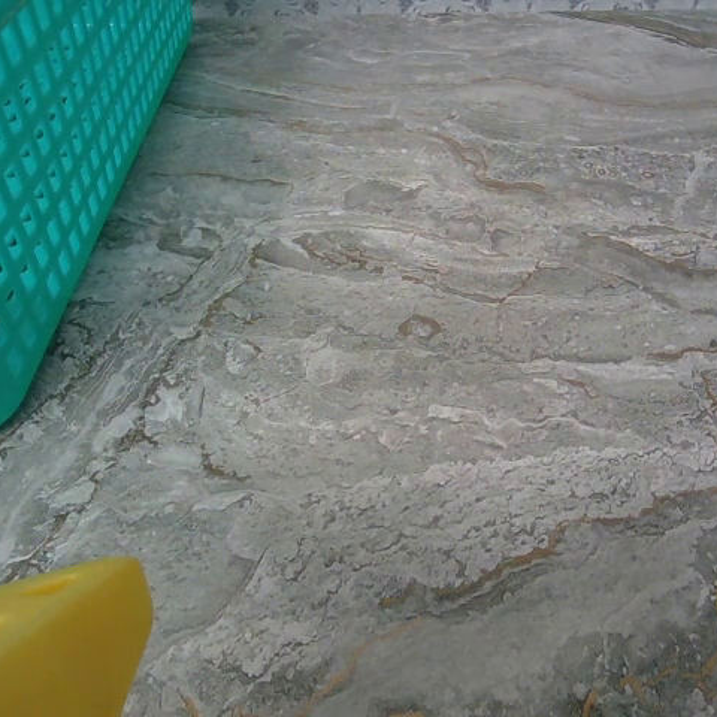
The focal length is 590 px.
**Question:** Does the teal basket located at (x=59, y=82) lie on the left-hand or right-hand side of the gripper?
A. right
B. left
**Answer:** B.

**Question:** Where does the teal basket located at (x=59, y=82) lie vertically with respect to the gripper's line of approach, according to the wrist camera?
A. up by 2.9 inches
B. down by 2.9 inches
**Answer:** A.

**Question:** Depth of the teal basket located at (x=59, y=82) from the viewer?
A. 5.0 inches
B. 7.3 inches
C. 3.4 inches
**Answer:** B.

